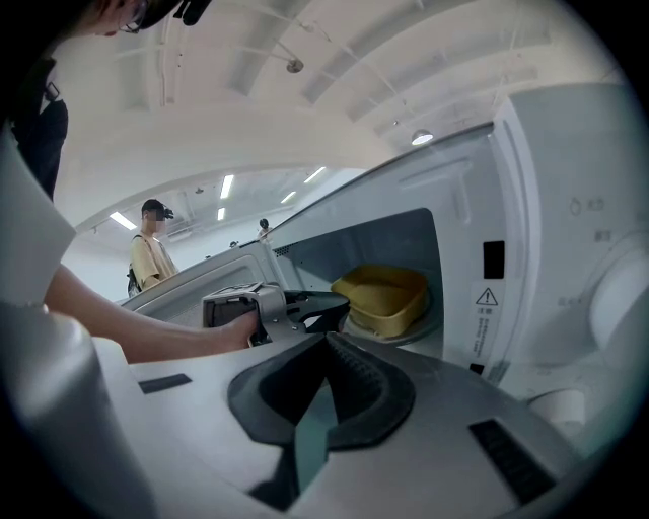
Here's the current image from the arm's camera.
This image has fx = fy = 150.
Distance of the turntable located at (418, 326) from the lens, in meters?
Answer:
It's 0.195 meters away.
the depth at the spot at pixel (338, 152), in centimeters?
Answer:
Roughly 292.5 centimeters.
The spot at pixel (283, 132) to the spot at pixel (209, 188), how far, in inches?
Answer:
About 87.2 inches apart.
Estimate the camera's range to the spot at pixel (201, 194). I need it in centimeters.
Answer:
Maybe 289.0 centimeters.
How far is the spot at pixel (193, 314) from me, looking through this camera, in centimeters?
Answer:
The camera is 22.6 centimeters from the spot at pixel (193, 314).
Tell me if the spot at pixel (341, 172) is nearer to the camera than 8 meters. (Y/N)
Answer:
Y
